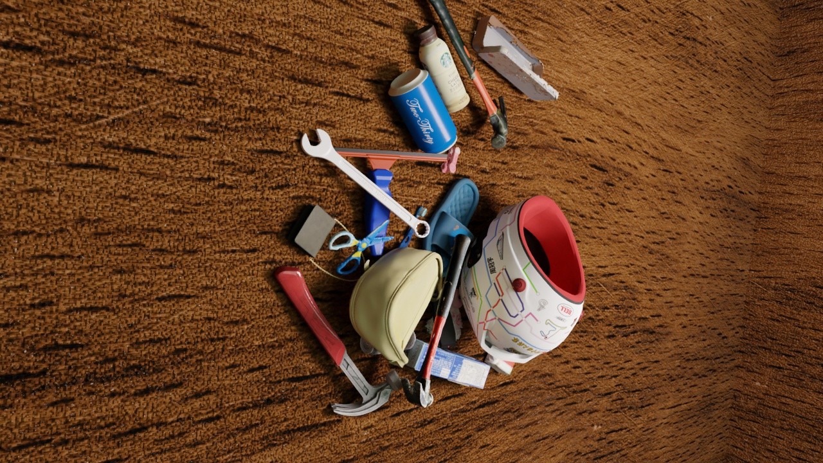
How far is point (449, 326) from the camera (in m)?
1.161
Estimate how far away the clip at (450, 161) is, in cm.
117.3
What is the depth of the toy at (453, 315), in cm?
120.9
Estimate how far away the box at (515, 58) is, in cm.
124.3
